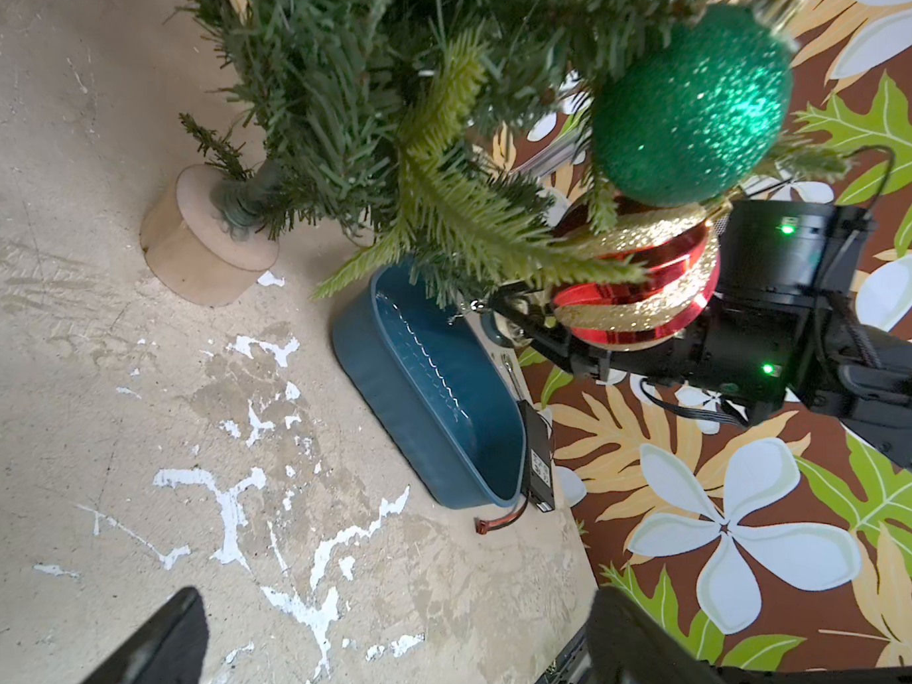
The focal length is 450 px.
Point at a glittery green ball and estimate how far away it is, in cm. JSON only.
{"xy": [689, 106], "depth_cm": 13.8}
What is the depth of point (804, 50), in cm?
66.3
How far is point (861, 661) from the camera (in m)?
0.554
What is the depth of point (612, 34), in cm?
14.1
